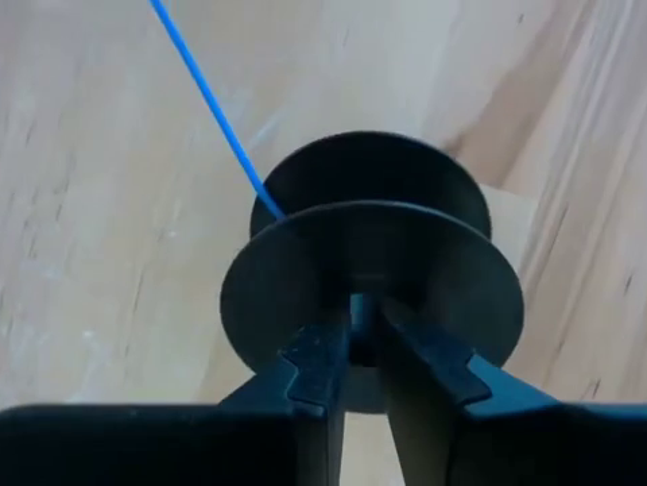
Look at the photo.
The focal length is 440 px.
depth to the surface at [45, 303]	143 mm.
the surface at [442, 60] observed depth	135 mm.
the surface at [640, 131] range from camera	136 mm.
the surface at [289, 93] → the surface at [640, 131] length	111 mm.
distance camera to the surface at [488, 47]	135 mm.
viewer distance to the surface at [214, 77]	137 mm.
